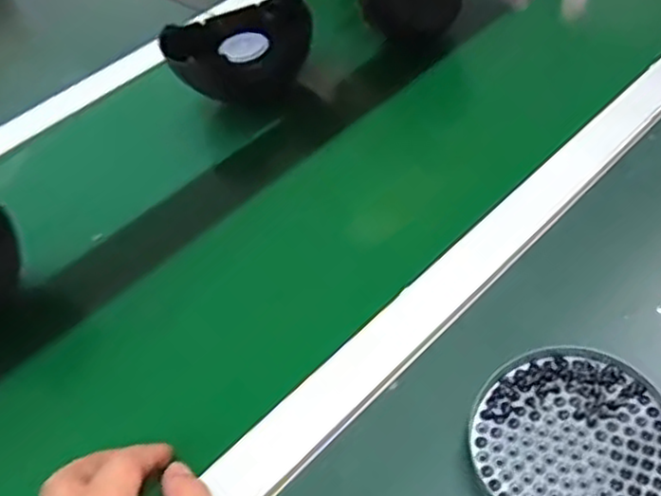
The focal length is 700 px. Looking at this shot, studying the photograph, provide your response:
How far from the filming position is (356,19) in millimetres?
719

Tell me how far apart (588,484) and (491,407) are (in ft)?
0.230

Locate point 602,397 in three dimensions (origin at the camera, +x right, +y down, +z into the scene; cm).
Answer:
(16.2, 8.9, 39.1)

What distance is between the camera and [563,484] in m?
0.360

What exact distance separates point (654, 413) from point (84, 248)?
451mm

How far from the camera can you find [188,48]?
637 millimetres

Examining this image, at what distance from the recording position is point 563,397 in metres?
0.395

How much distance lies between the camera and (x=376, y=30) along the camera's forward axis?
71.4cm

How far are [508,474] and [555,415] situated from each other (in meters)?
0.047

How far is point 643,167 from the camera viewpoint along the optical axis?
0.565m

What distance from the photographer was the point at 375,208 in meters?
1.079

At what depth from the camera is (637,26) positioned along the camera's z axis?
127.1 centimetres

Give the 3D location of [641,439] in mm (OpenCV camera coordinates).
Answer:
(177, 109, 371)

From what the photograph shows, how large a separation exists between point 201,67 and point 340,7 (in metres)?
0.170

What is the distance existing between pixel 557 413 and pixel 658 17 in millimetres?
1098

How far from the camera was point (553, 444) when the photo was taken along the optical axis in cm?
37.8

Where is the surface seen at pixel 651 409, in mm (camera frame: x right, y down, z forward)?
(186, 94, 378)
